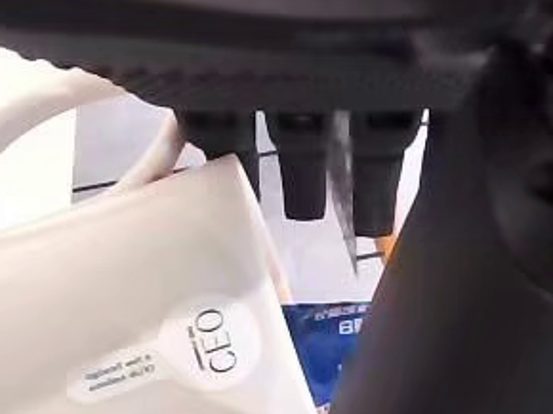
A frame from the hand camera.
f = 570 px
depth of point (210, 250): 0.12 meters.
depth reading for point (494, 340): 0.06 meters.
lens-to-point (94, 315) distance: 0.12 meters.
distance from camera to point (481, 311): 0.06 meters.
